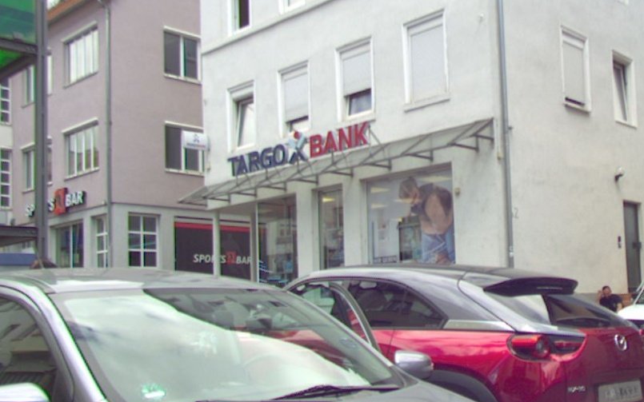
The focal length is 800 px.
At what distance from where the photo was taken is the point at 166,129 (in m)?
26.5

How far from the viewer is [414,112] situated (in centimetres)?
1586

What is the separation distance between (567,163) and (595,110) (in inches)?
75.0

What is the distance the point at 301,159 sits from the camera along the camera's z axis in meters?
18.4

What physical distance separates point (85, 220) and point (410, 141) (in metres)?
14.0

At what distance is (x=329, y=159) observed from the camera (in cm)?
1771

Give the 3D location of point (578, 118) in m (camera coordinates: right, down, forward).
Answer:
(5.44, -1.71, 16.50)

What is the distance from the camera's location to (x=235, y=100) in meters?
20.7

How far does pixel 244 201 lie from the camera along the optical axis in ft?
65.8

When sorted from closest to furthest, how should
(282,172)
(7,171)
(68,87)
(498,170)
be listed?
(498,170) < (282,172) < (68,87) < (7,171)

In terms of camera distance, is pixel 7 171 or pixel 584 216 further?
pixel 7 171

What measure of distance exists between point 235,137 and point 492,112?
26.9 feet

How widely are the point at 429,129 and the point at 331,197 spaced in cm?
400

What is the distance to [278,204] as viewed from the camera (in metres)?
19.8

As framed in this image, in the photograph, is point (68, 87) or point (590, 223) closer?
point (590, 223)

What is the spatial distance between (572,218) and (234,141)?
888cm

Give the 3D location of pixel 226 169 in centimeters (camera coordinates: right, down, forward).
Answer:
(-233, -75, 2065)

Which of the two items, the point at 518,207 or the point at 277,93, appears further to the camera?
the point at 277,93

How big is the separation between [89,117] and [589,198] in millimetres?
16610

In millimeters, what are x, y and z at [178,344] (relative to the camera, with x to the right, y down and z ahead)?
(-704, 704, 4067)

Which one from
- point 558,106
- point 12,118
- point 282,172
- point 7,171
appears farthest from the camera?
point 7,171

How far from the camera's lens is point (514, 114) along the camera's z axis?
14.9 metres

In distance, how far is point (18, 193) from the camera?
99.4 ft
